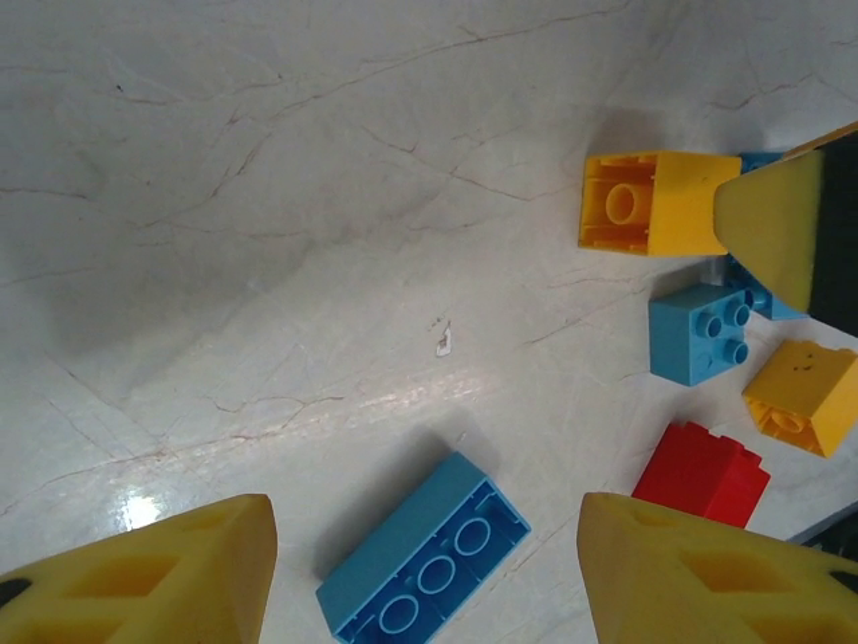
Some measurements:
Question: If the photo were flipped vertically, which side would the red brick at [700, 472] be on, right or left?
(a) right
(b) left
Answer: (a)

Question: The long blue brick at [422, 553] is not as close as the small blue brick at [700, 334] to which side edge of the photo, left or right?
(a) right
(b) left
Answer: (a)

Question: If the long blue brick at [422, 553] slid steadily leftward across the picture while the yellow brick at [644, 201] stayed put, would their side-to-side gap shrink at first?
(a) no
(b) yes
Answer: (a)

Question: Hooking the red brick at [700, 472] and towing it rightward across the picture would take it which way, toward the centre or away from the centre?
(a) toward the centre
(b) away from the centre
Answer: (b)

